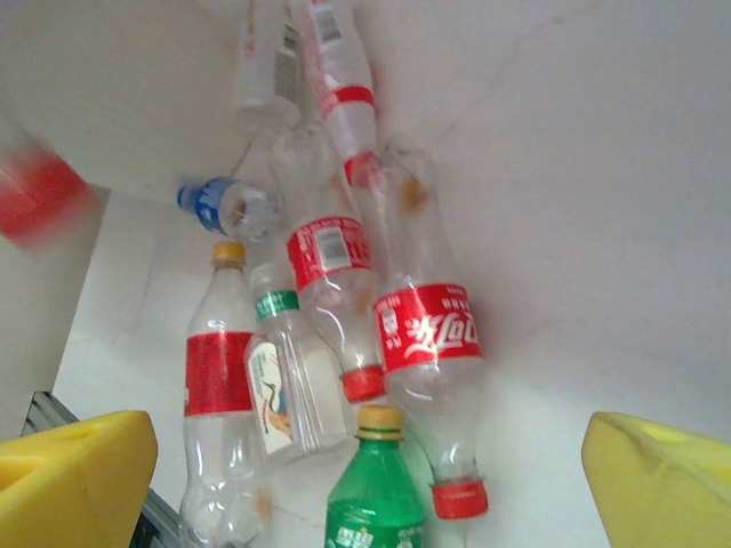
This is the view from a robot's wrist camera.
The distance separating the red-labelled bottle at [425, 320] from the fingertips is 6.5 inches.
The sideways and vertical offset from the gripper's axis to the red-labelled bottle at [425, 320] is 1.3 inches right and 2.6 inches down.
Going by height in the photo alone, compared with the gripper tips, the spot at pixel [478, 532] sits lower.
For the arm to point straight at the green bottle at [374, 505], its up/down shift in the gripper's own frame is 6.4 inches down.
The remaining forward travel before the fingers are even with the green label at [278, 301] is 9.4 inches.
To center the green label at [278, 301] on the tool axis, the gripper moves 2.8 inches left and 4.2 inches down.
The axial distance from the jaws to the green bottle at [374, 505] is 4.0 inches.
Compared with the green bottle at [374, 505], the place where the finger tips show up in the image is higher.
